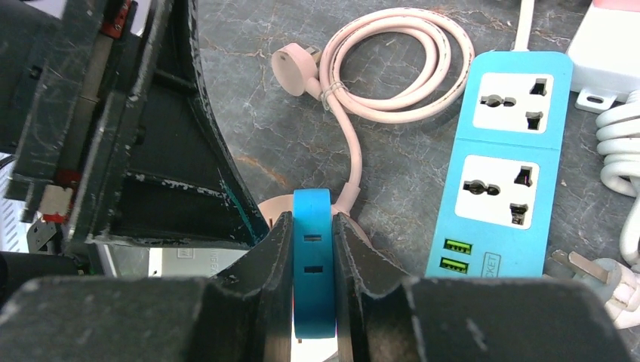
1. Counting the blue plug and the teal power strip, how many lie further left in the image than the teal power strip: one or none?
One.
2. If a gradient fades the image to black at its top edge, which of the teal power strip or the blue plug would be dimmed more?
The teal power strip.
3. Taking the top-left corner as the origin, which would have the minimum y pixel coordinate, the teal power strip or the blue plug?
The teal power strip.
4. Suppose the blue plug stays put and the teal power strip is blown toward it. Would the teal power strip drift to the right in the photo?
No.
